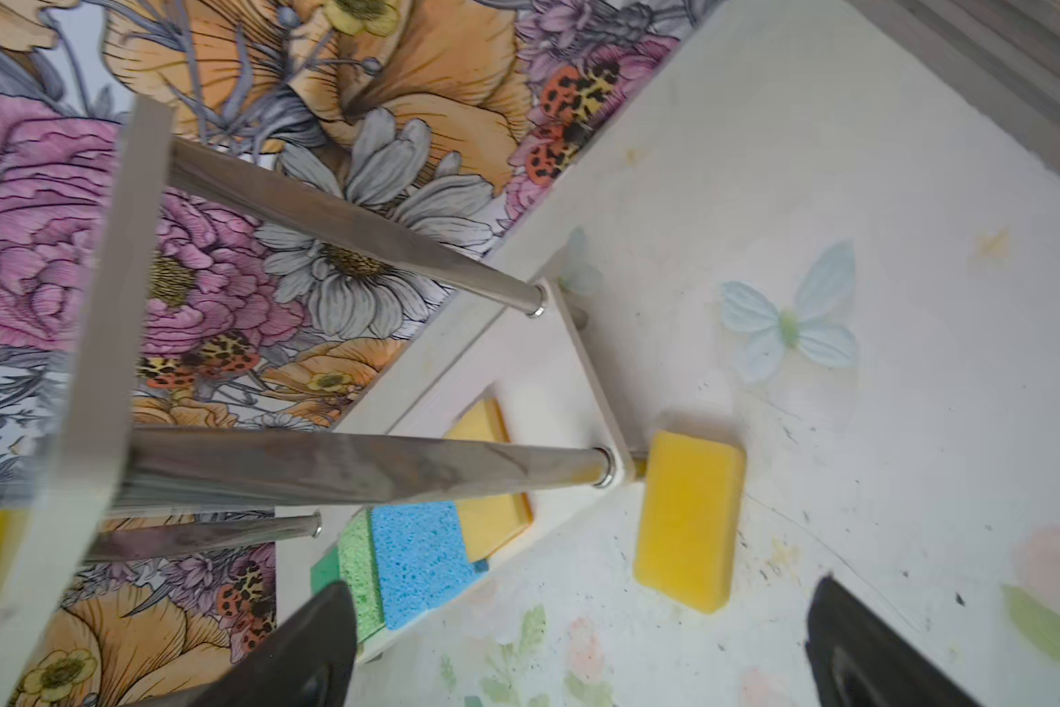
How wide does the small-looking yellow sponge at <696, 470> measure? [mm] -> about 72mm
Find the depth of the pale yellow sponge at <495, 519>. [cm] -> about 38.5cm
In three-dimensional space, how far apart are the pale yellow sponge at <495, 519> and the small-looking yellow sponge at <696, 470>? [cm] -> about 17.0cm
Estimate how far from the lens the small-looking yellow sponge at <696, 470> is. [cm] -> about 34.3cm
